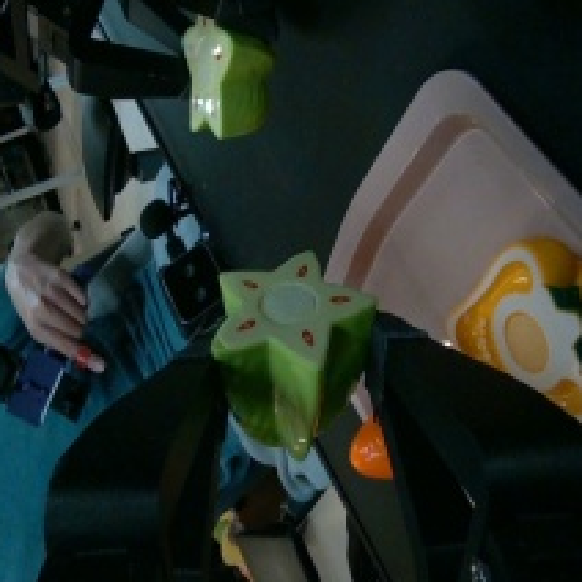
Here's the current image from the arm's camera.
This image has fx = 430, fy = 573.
> Which is further into the scene, the point at (x=511, y=533) or the point at (x=210, y=275)?
point at (x=210, y=275)
> Which one is deeper in the image, the point at (x=553, y=492) or the point at (x=12, y=97)?
point at (x=12, y=97)
> The point at (x=248, y=347) — depth in inches? Roughly is fine. Digits only.
4
> The point at (x=525, y=443) is how far from the camera in inches? Roughly is fine. Digits only.
3
> From the viewpoint of this shot, is the point at (x=418, y=484) under 7.3 in away?
Yep.
